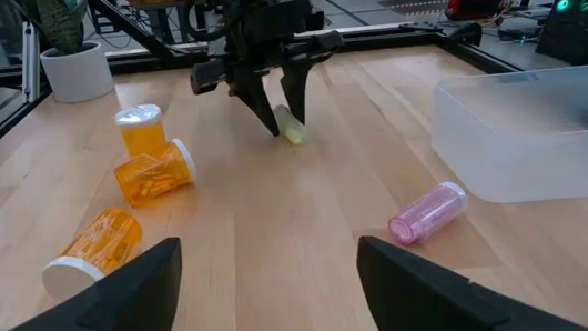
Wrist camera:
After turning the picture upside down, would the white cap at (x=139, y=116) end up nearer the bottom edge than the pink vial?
yes
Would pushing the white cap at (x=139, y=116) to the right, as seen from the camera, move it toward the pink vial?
yes
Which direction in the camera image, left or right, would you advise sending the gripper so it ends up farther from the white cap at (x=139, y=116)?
right
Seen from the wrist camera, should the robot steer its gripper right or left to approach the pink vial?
right
